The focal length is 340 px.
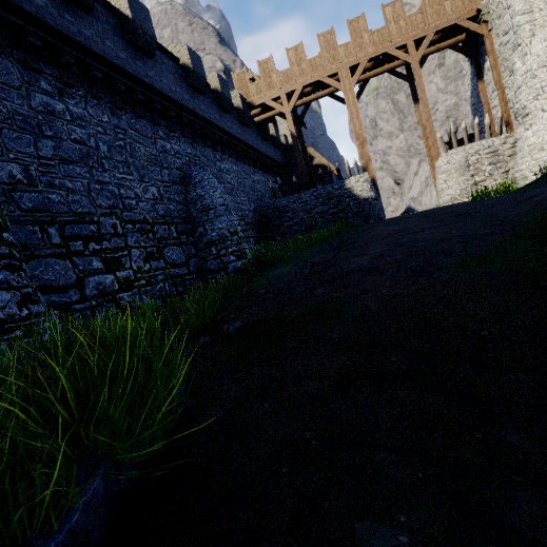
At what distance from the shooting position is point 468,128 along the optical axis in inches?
1640

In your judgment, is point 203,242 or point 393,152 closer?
point 203,242

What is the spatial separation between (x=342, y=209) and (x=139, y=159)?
489 inches

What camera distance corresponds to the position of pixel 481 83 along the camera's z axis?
2043 cm

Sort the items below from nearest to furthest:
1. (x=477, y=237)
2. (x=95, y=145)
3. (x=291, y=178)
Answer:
(x=477, y=237) → (x=95, y=145) → (x=291, y=178)

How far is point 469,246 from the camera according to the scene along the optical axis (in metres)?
7.27

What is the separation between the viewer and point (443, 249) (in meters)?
7.70

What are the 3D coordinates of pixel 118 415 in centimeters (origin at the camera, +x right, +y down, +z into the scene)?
(-106, 98, 239)

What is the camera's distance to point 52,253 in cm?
840

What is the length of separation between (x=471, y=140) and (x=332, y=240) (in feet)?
131

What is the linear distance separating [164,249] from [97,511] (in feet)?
35.6

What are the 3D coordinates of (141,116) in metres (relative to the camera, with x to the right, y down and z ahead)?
(-4.89, -5.90, 12.66)

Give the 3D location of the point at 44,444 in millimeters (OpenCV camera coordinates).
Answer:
(-1378, 1028, 2115)

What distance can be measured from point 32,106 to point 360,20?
754 inches

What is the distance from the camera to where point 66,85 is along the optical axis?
9855 millimetres

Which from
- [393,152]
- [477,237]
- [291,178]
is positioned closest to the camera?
[477,237]

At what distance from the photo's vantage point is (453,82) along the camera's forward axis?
41.0 metres

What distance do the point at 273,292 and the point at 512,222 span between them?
19.9ft

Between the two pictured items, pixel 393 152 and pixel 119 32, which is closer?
pixel 119 32

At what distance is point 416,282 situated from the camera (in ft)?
19.9

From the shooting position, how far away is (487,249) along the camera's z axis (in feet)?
21.8

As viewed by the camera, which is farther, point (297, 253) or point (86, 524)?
point (297, 253)

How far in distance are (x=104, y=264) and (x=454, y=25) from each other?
906 inches
